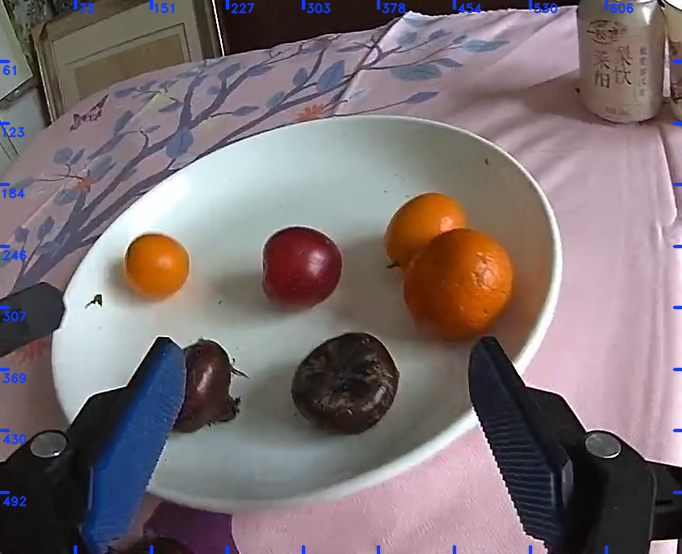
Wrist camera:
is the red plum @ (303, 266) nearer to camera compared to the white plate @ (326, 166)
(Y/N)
Y

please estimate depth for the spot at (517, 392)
The depth is 9 cm.

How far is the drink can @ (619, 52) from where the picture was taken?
That's 26 cm.

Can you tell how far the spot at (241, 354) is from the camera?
The camera is 24 cm from the spot at (241, 354).

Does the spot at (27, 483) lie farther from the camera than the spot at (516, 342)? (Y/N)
N

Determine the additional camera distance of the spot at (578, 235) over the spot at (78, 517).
Roughly 18 cm farther from the camera.

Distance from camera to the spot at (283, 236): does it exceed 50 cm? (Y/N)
N

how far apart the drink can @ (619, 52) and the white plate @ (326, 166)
My estimate is 21 cm.

